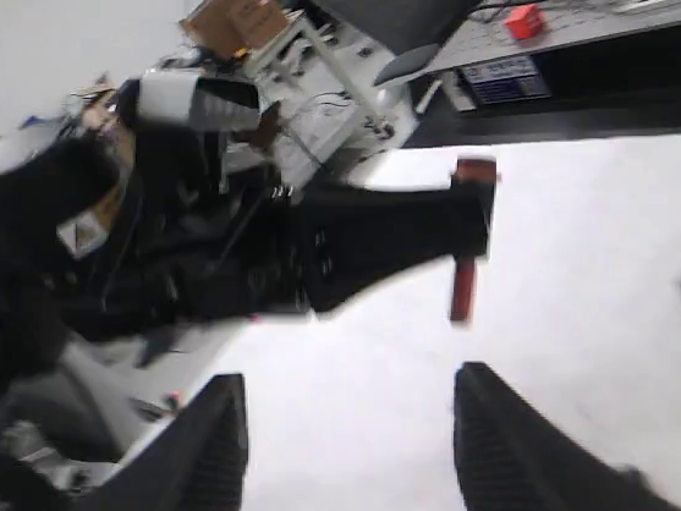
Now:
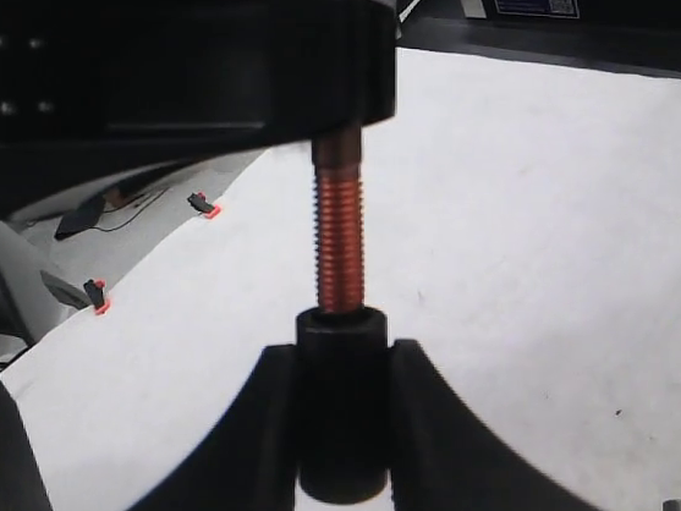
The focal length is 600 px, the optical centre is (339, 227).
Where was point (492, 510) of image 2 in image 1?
on the gripper
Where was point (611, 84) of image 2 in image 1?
[579, 153]
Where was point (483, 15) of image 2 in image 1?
[473, 107]
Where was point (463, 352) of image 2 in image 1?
hidden
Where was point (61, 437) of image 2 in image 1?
out of view
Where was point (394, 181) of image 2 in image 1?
hidden
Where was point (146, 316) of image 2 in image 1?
hidden
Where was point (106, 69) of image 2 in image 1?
moved
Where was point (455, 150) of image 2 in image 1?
hidden
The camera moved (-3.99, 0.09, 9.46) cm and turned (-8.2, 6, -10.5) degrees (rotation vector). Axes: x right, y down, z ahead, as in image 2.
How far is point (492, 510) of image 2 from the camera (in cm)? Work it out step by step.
Match in image 1: it moves with the camera, so can't triangulate
Estimated depth ≈ 7.1 cm
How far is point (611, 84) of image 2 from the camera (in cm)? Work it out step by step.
Match in image 1: (579, 153)
Lens distortion: small
Corrected for the turn = (579, 153) rotated by (8.2, -6, 10.5) degrees = (531, 108)
Shift in x = 531 - 611 = -80 px
Pixels from centre = 531 - 339 = 192 px
Depth = (focal length × move right - pixels from centre × move ahead) / shift = (600 × (-3.99) - 192 × 9.46) / (-80) = (-2394 - 1816.32) / (-80) = -4210.32 / (-80) = 52.6 cm
